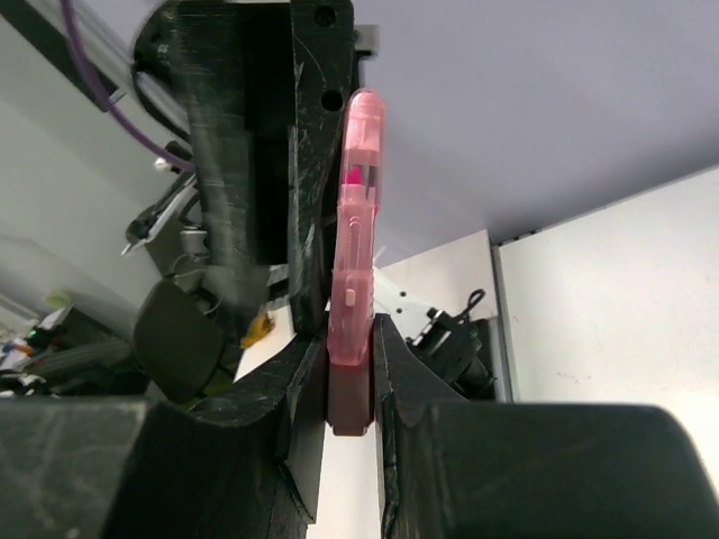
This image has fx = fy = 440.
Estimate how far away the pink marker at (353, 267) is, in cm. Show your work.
True span ≈ 10.4 cm
Endpoints: (345, 435), (362, 88)
Span in the image = sqrt((362 - 345)^2 + (435 - 88)^2) = 347 px
Distance from the camera = focal length * true span / span in the image = 440 * 10.4 / 347 = 13.2 cm
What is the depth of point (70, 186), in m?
2.503
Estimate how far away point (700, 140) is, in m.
0.627
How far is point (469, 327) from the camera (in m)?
0.535
